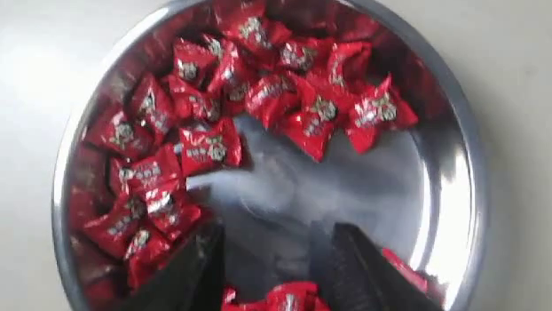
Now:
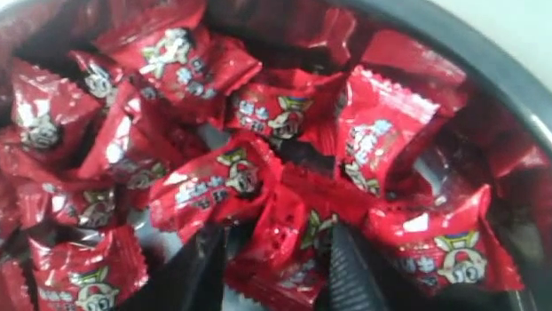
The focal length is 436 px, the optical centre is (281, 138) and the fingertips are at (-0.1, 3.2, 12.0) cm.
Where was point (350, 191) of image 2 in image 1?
[334, 88]
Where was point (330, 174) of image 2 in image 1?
[326, 85]
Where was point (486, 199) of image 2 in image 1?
[391, 79]
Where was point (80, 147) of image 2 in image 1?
[205, 80]
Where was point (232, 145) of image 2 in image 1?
[280, 73]
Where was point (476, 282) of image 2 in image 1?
[393, 118]
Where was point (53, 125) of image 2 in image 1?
[195, 68]
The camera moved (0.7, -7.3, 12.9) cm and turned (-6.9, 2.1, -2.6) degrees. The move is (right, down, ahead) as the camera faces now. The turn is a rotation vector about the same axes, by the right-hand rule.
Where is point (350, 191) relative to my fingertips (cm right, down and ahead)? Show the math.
Match in image 1: (334, 88)
Lens distortion: small
Corrected for the turn = (334, 88) rotated by (6.9, -2.1, 2.6) degrees = (322, 36)
Parallax in y = 36 - 191 = -155 px
Pixels from centre = 36 - 138 = -102 px
Depth = (focal length × move down - pixels from centre × move ahead) / parallax = (436 × (-7.3) - (-102) × 12.9) / (-155) = (-3182.8 - (-1315.8)) / (-155) = -1867 / (-155) = 12.0 cm
Right of the camera = (x - centre x) × depth / focal length = (350 - 281) × 12.0 / 436 = 1.9 cm
Down from the camera = (y - centre y) × depth / focal length = (191 - 138) × 12.0 / 436 = 1.5 cm
From the fingertips = (right, down, depth) - fingertips = (1.9, 1.5, 12.0) - (-0.1, 3.2, 12.0) = (2.0, -1.7, 0.0) cm
Between the fingers? maybe
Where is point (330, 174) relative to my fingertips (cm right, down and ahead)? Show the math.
Match in image 1: (326, 85)
Lens distortion: small
Corrected for the turn = (326, 85) rotated by (6.9, -2.1, 2.6) degrees = (314, 33)
Parallax in y = 33 - 174 = -141 px
Pixels from centre = 33 - 138 = -105 px
Depth = (focal length × move down - pixels from centre × move ahead) / parallax = (436 × (-7.3) - (-105) × 12.9) / (-141) = (-3182.8 - (-1354.5)) / (-141) = -1828.3 / (-141) = 13.0 cm
Right of the camera = (x - centre x) × depth / focal length = (330 - 281) × 13.0 / 436 = 1.5 cm
Down from the camera = (y - centre y) × depth / focal length = (174 - 138) × 13.0 / 436 = 1.1 cm
From the fingertips = (right, down, depth) - fingertips = (1.5, 1.1, 13.0) - (-0.1, 3.2, 12.0) = (1.6, -2.1, 1.0) cm
Between the fingers? no
